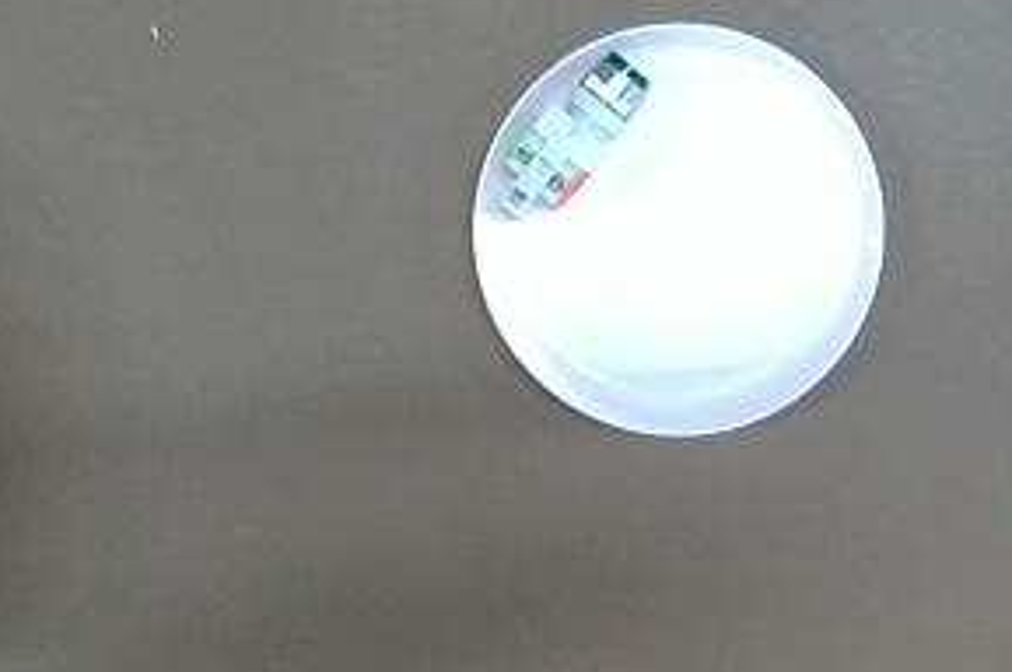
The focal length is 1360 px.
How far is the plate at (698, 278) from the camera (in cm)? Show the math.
True span ≈ 18.4 cm
Opposite edges: (679, 26), (679, 435)
Span in pixels = 435 - 26 = 409 px
Depth = focal length × true span / span in pixels = 1360 × 18.4 / 409 = 61.2 cm
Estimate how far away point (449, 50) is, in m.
0.62
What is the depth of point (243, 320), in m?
0.64
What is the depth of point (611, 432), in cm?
64.1
